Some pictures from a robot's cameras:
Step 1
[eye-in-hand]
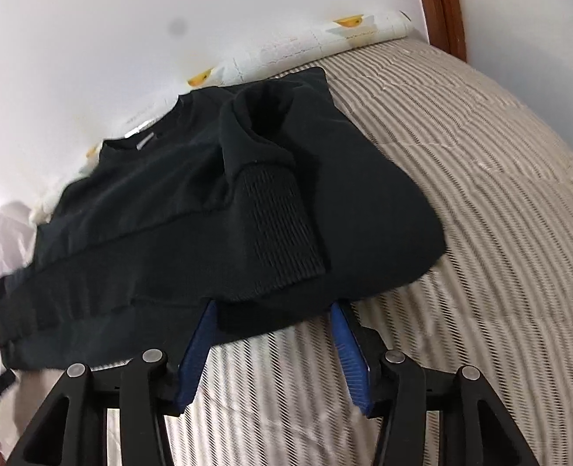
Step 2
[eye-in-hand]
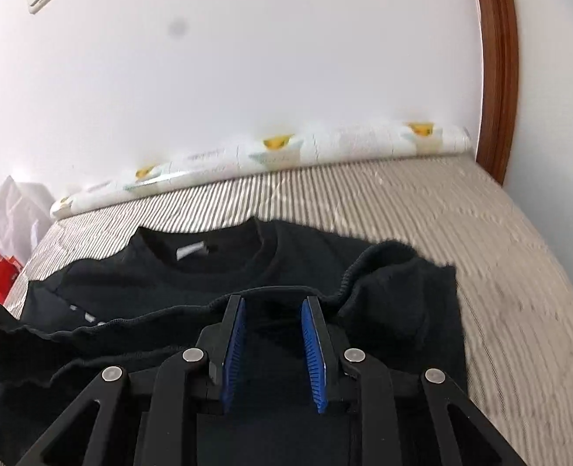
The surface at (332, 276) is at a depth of 232 mm.
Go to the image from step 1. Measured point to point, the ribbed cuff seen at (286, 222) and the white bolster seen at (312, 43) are 322 mm apart.
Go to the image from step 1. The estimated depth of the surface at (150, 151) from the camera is 315 mm.
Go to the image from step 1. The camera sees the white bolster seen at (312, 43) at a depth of 312 mm.
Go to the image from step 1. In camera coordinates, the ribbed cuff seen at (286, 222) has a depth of 129 mm.
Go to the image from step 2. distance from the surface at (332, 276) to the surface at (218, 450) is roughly 168 mm
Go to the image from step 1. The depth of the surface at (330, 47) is 317 mm.
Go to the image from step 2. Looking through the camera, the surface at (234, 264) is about 259 mm away.
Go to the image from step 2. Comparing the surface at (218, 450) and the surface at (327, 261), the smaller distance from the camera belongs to the surface at (218, 450).
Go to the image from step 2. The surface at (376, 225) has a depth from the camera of 296 mm.
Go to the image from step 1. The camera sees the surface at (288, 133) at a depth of 172 mm.
